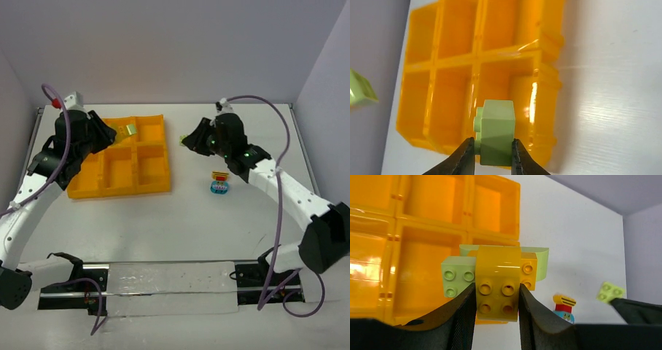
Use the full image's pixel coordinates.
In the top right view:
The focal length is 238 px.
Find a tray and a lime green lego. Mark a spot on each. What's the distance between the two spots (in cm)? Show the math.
Tray: pixel (485, 62), depth ≈ 38.1 cm
Lime green lego: pixel (497, 130), depth ≈ 13.1 cm
Offset in the image plane ≈ 9.6 cm
Depth offset = 38.1 - 13.1 = 25.0 cm
Distance = √(offset in the image plane² + depth offset²) = √(9.6² + 25.0²) = 26.8 cm
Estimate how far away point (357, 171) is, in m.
0.705
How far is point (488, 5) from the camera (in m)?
0.393
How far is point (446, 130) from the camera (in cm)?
48.5
